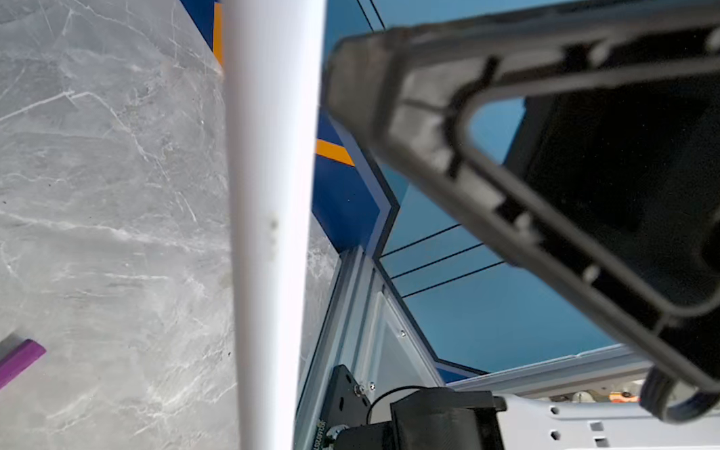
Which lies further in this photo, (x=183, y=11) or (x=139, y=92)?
(x=183, y=11)

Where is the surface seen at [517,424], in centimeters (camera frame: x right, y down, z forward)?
(11.4, 14.2, 35.8)

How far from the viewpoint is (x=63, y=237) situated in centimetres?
25.0

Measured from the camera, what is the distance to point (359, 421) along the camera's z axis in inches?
18.75

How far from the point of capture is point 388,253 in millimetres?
668

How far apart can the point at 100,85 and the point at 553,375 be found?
0.619 metres

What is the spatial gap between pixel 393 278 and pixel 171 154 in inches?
15.57

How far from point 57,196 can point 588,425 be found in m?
0.404

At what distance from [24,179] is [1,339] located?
94 millimetres

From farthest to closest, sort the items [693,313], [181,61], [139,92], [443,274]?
[443,274] > [181,61] > [139,92] > [693,313]

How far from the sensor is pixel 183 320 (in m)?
0.312

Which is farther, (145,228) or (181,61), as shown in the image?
(181,61)

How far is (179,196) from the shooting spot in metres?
0.360

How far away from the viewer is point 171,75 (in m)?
0.414

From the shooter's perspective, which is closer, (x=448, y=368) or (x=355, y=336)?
(x=355, y=336)

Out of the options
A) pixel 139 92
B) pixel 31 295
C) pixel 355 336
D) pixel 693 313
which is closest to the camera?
pixel 693 313

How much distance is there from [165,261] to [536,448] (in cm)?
30.3

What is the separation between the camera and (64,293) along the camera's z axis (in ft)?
0.778

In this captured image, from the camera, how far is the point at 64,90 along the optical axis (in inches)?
11.62

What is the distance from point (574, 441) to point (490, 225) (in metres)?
0.332

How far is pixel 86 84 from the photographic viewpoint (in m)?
0.315

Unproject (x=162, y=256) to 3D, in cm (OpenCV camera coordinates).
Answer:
(-14.8, 2.1, 31.9)

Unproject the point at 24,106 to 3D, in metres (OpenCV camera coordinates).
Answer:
(-0.211, -0.071, 0.261)
